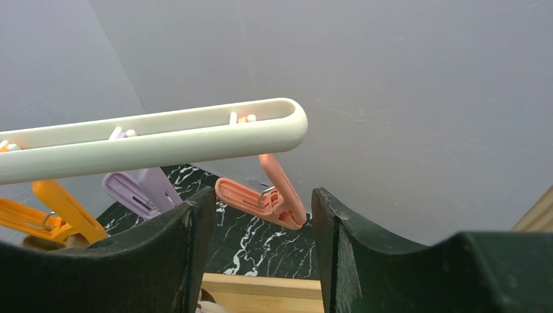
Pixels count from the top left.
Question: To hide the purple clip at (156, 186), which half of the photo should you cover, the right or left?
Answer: Left.

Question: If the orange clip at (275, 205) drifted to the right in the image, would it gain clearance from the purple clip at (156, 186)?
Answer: Yes.

